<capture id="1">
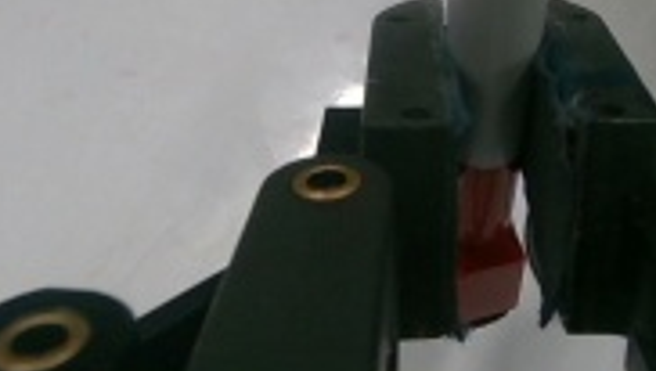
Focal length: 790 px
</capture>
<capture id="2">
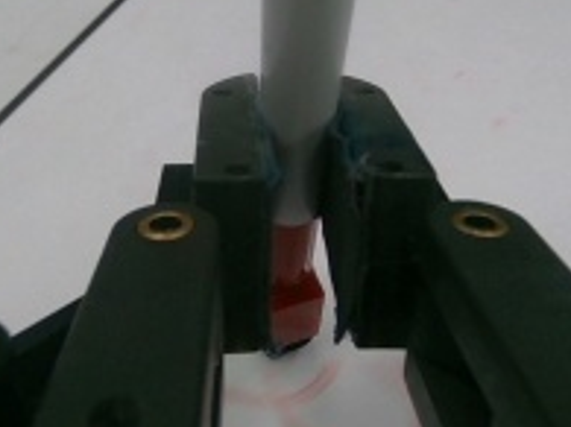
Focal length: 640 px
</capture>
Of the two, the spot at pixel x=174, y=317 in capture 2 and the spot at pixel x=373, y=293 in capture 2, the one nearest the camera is the spot at pixel x=174, y=317 in capture 2.
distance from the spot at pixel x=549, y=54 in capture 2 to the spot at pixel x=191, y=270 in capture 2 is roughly 15.2cm
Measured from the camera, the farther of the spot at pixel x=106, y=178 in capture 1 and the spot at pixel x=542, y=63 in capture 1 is the spot at pixel x=106, y=178 in capture 1.
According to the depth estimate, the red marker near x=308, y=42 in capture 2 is 8.8cm from the camera.
